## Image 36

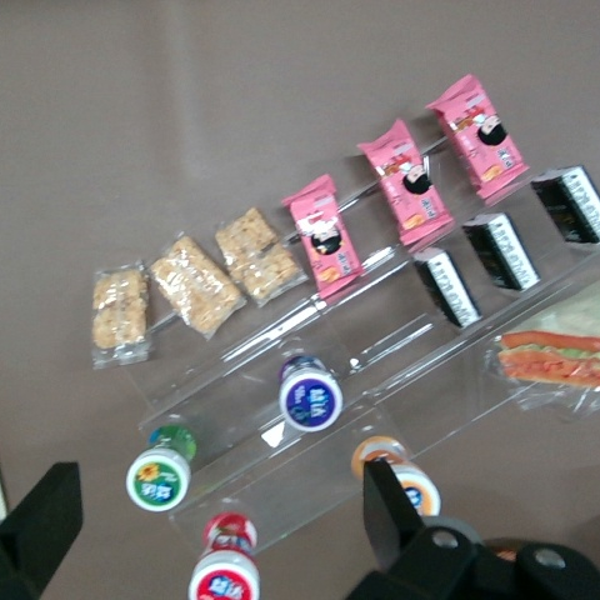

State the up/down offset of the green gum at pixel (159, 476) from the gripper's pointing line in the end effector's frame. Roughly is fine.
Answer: Around 0.14 m down, I think.
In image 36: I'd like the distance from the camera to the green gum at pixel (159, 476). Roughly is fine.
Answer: It's 0.44 m away.
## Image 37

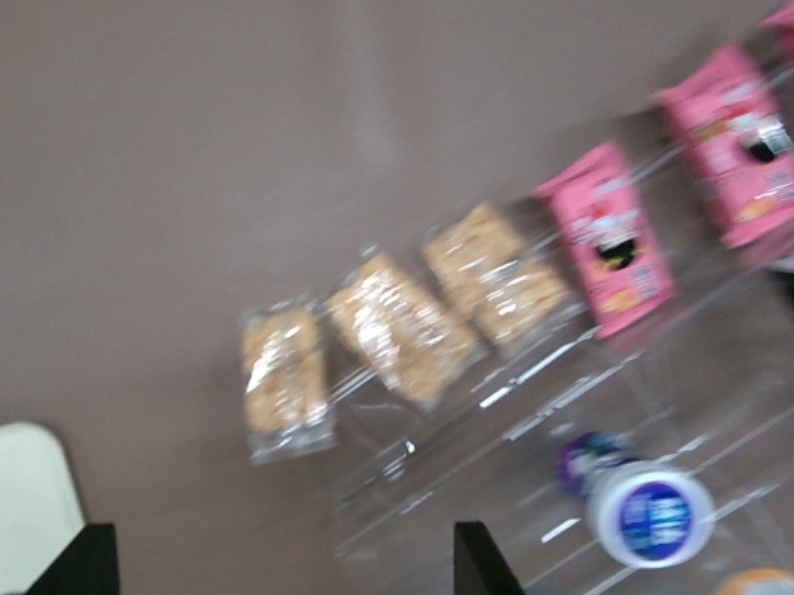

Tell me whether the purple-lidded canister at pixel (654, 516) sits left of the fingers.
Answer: no
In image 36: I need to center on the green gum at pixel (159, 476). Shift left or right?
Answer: Left, judging by the image.
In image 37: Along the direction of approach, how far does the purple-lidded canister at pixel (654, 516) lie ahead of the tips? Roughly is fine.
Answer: 0.14 m or so.
